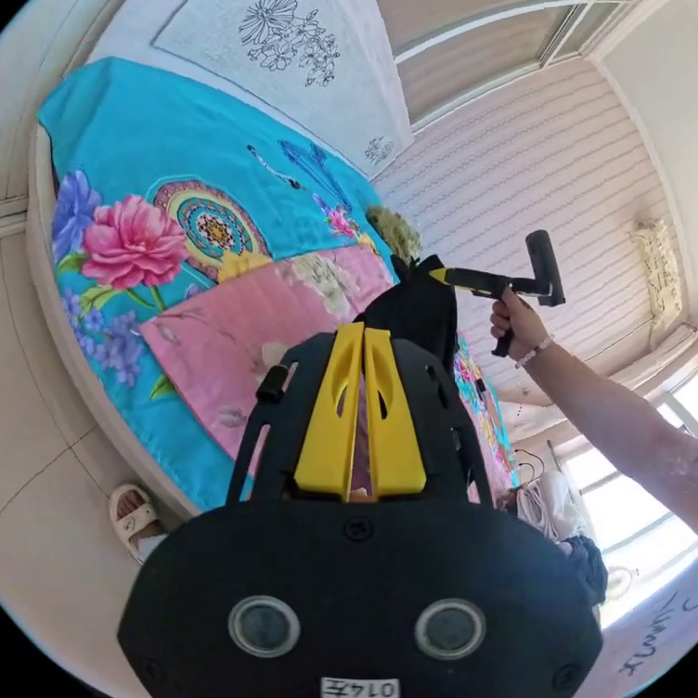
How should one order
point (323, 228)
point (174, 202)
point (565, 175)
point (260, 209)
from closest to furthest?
point (174, 202)
point (260, 209)
point (323, 228)
point (565, 175)

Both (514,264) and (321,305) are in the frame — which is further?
(514,264)

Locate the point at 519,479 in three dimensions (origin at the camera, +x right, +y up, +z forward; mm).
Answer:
(1109, -904, 1407)

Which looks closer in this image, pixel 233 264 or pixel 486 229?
pixel 233 264

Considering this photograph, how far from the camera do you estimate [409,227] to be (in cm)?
142.8

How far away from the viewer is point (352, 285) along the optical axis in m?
0.67

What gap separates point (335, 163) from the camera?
1104 millimetres

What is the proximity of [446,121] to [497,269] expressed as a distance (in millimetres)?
1307

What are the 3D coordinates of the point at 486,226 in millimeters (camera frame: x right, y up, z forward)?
(1100, 973, 1762)

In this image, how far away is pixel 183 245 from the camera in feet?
0.94

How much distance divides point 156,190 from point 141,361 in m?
0.24

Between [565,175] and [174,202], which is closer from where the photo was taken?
[174,202]

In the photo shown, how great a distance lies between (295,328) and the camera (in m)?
0.39

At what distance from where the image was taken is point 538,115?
3.820 ft

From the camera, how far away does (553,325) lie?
189.4 centimetres

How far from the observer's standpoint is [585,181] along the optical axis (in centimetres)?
127.1

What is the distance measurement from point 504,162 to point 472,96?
0.61 metres

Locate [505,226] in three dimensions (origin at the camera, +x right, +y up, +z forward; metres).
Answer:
(1.248, 0.960, 1.709)

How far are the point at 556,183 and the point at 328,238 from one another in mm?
2083

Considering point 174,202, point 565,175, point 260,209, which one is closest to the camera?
point 174,202

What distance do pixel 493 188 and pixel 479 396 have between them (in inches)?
62.65

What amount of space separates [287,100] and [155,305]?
844 millimetres

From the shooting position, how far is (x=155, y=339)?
234 mm
